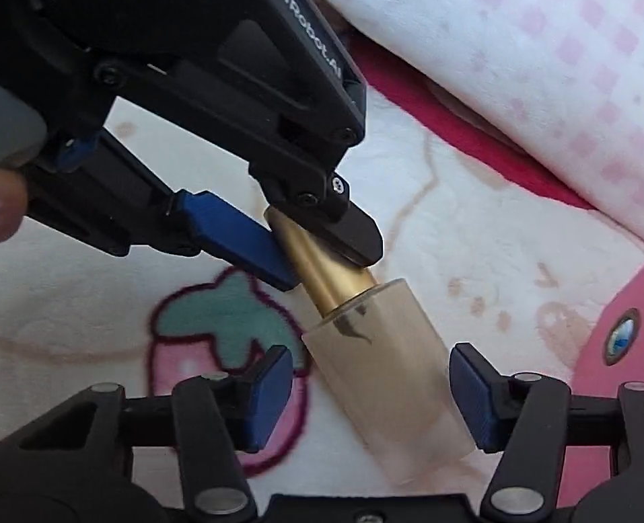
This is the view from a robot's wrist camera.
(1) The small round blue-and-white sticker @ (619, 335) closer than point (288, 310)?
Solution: Yes.
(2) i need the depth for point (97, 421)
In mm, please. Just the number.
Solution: 79
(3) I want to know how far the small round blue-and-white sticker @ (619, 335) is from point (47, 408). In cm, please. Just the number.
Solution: 23.8
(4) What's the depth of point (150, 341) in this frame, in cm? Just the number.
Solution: 20.0
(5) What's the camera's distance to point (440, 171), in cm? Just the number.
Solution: 30.0
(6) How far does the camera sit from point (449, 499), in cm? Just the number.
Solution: 5.9
